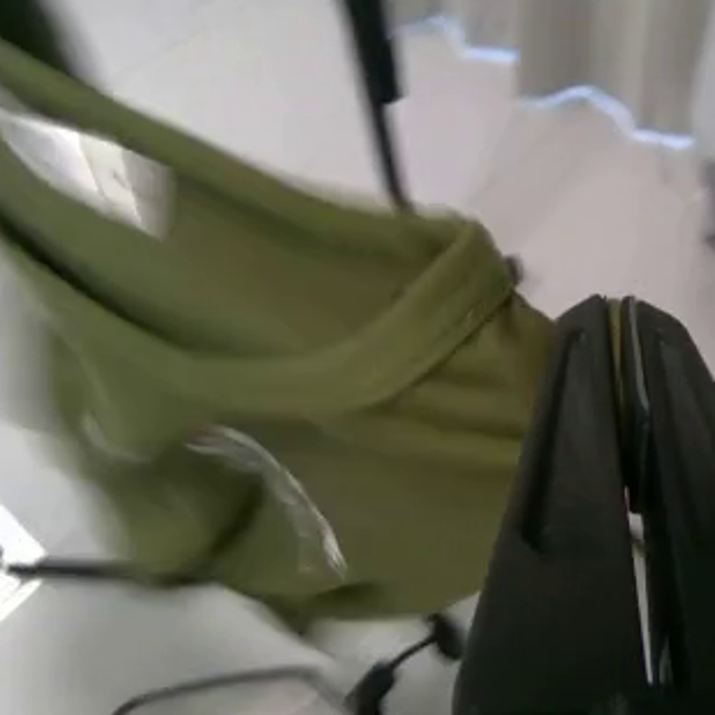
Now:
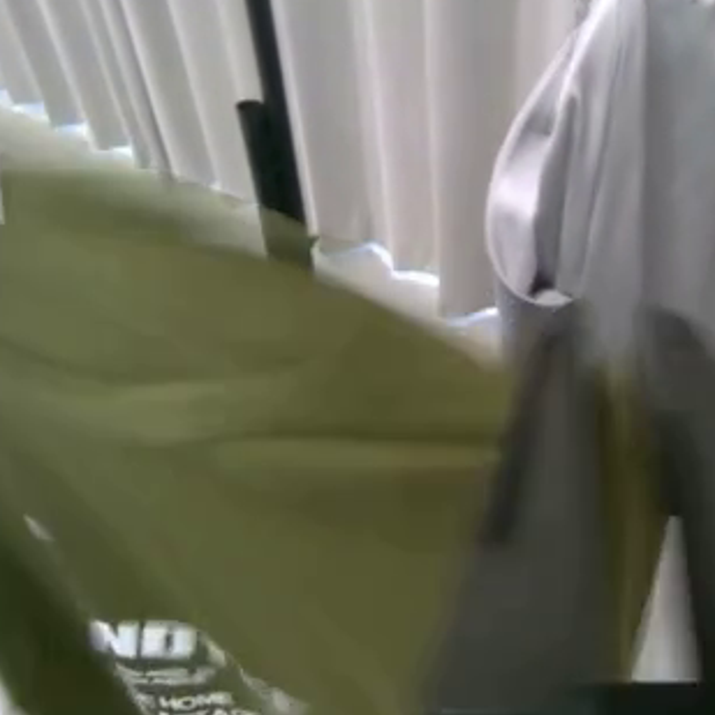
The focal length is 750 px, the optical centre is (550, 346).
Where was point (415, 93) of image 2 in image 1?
out of view
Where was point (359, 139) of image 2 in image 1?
out of view
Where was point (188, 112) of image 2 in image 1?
out of view
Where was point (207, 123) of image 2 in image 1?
out of view
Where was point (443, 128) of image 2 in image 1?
out of view
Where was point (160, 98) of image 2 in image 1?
out of view
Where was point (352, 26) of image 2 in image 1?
out of view
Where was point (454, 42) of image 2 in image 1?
out of view
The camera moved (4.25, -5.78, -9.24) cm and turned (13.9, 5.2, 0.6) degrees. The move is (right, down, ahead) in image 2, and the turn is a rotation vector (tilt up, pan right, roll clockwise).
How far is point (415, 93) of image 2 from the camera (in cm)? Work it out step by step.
Match in image 1: out of view, so can't triangulate
Depth by eye ≈ 138.6 cm
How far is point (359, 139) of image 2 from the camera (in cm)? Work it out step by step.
Match in image 1: out of view, so can't triangulate
Depth by eye ≈ 156.9 cm
